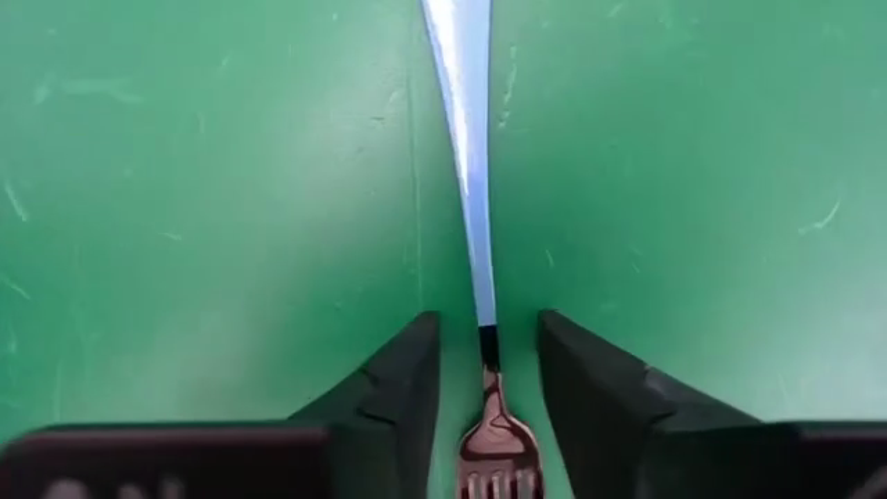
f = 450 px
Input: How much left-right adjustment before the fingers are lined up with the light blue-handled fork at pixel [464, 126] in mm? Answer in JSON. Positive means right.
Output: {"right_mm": -6}
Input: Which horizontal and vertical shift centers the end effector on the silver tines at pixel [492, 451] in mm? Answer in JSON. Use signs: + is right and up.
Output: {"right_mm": 1, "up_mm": -29}
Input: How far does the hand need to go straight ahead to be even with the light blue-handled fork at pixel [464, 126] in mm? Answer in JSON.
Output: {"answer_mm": 11}
